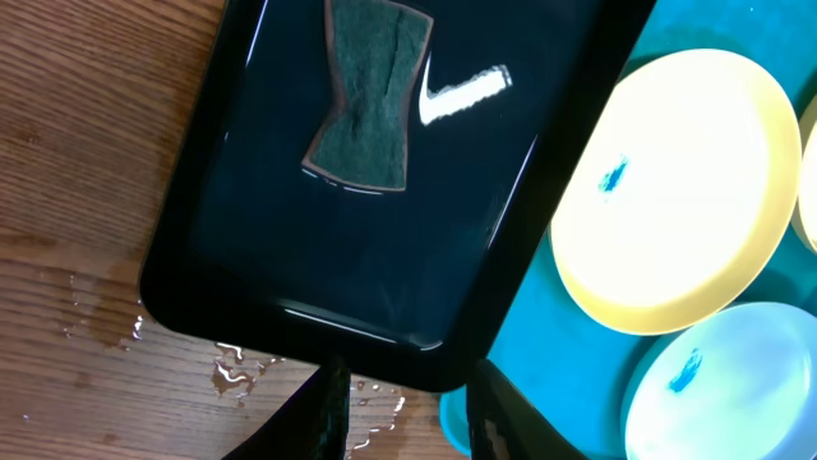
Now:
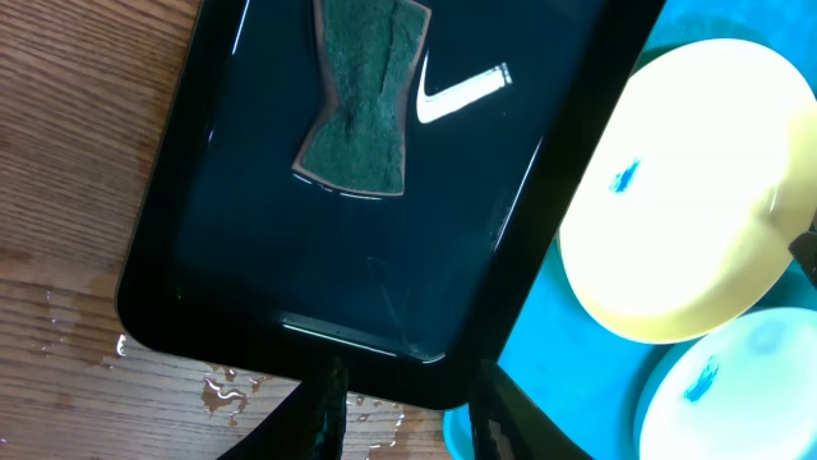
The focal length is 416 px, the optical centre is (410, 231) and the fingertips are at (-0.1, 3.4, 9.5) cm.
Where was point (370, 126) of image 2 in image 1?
[376, 126]
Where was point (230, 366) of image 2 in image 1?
[240, 347]
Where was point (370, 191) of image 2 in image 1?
[374, 186]
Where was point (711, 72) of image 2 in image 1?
[694, 79]
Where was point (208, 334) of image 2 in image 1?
[220, 318]
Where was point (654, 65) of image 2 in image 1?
[641, 72]
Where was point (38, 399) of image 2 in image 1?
[60, 378]
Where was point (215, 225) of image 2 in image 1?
[228, 216]
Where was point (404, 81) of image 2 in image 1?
[407, 84]
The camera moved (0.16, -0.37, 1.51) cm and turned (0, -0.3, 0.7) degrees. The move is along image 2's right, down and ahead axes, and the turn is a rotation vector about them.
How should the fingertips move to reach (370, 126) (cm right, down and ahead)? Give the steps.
In image 1: (376, 126)
Lens distortion: small
Corrected for the turn = (376, 126) rotated by (0, 0.3, -0.7) degrees = (377, 126)
Shift in x = 377 - 370 = 7 px, too small to triangulate
Estimated depth ≈ 19.4 cm
Right of the camera = (x - centre x) * depth / focal length = (370 - 410) * 19.4 / 416 = -1.9 cm
Down from the camera = (y - centre y) * depth / focal length = (126 - 231) * 19.4 / 416 = -4.9 cm
Offset = (right, down, depth) - fingertips = (-1.9, -4.9, 19.4) - (-0.1, 3.4, 9.5) = (-1.8, -8.3, 9.9) cm
Between the fingers? no
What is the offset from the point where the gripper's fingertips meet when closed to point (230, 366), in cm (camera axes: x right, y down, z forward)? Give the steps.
In image 1: (240, 347)
Lens distortion: small
Corrected for the turn = (240, 347) rotated by (0, 0.3, -0.7) degrees = (244, 349)
Shift in y = 349 - 366 = -17 px
Pixels from centre = 349 - 231 = 118 px
Depth = (focal length * move down - pixels from centre * move ahead) / shift = (416 * (-0.37) - 118 * 1.51) / (-17) = (-153.92 - 178.18) / (-17) = -332.1 / (-17) = 19.5 cm
Right of the camera = (x - centre x) * depth / focal length = (230 - 410) * 19.5 / 416 = -8.4 cm
Down from the camera = (y - centre y) * depth / focal length = (366 - 231) * 19.5 / 416 = 6.3 cm
Offset = (right, down, depth) - fingertips = (-8.4, 6.3, 19.5) - (-0.1, 3.4, 9.5) = (-8.3, 2.9, 10.0) cm
Between the fingers? no
